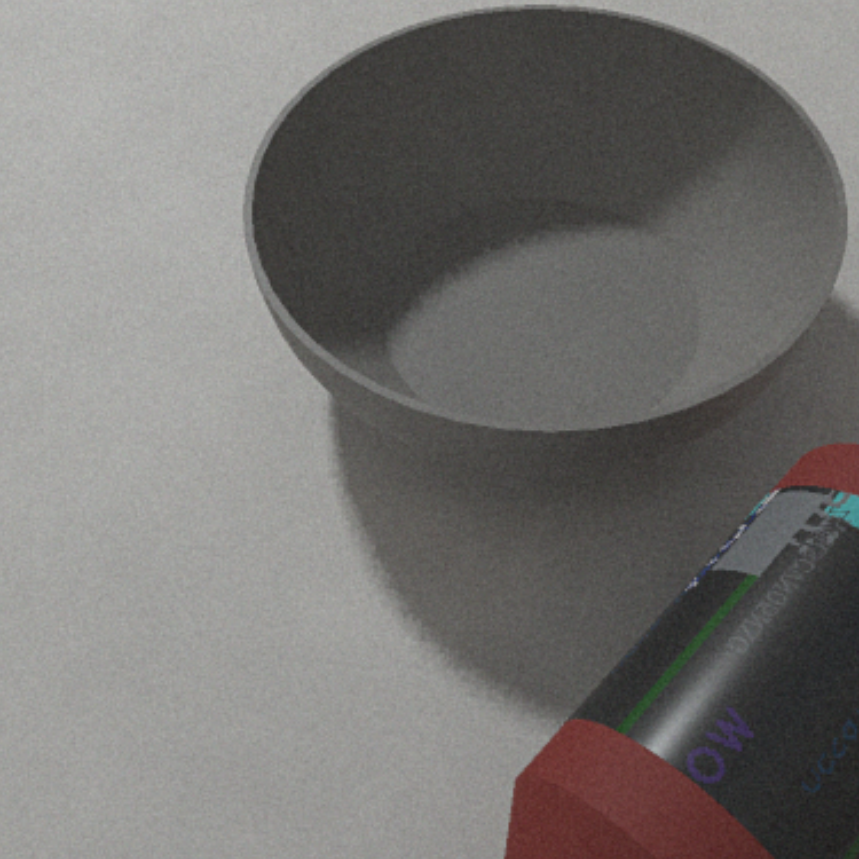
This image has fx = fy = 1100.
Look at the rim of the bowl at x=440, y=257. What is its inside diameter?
15.8 cm.

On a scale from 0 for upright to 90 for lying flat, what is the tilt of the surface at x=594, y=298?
90 degrees.

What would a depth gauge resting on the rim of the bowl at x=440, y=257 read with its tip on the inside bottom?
5.3 cm.

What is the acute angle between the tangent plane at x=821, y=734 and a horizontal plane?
16 degrees.

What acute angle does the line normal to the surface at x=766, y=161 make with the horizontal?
19 degrees.

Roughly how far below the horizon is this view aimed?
56 degrees.

